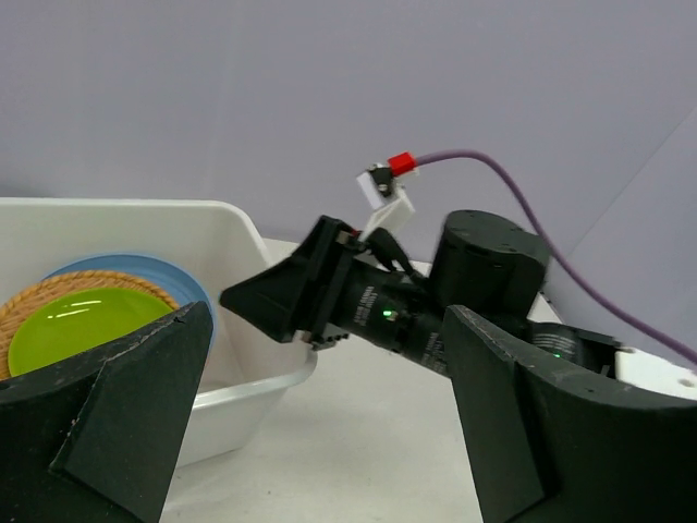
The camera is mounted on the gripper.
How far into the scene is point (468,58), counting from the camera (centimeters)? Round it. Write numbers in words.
sixty-four centimetres
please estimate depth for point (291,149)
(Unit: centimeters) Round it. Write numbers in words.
sixty-nine centimetres
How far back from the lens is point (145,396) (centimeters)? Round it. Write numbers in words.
ten centimetres
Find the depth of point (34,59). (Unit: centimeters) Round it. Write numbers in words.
fifty-four centimetres
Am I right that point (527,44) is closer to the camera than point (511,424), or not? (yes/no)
no
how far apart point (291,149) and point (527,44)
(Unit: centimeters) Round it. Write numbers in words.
forty centimetres
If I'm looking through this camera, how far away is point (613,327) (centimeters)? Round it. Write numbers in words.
eighty-seven centimetres
